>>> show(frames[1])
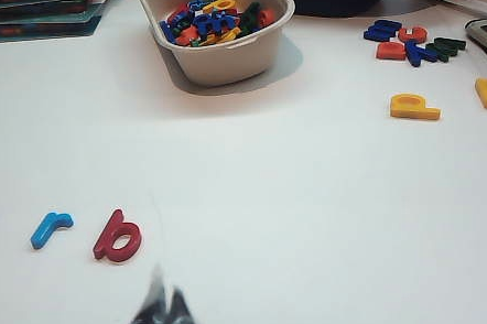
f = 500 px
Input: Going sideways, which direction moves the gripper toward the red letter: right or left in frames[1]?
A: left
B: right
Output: A
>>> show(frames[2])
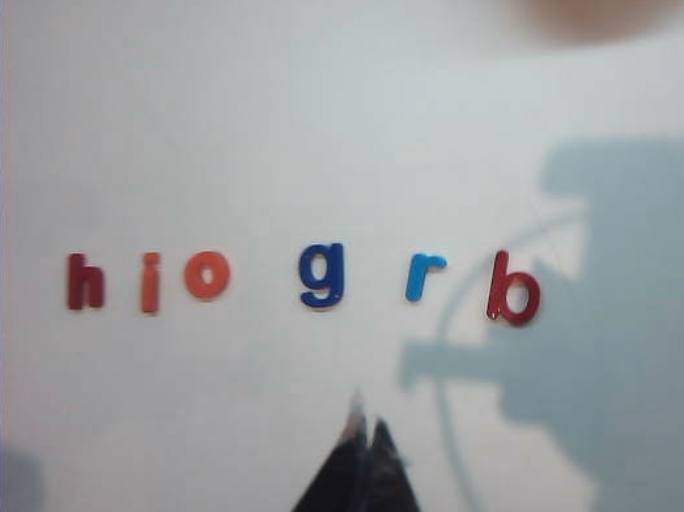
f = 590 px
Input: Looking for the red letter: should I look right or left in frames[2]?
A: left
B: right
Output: B
